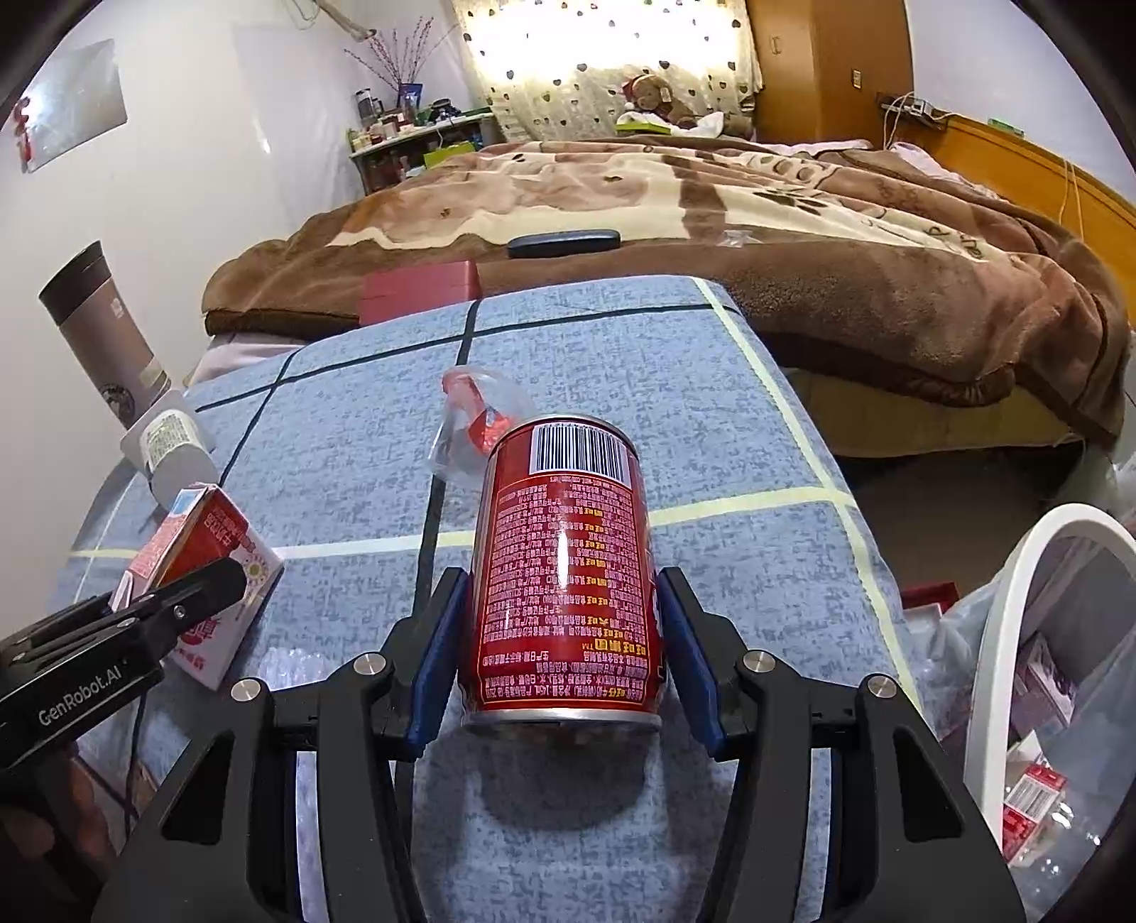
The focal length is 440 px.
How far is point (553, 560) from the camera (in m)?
0.094
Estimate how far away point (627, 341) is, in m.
0.232
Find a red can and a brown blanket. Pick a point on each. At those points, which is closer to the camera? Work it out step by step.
Red can: at (566, 649), depth ~ 8.1 cm
Brown blanket: at (870, 270), depth ~ 36.1 cm
Depths: 8.1 < 36.1
Closer: red can
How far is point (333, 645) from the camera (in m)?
0.138
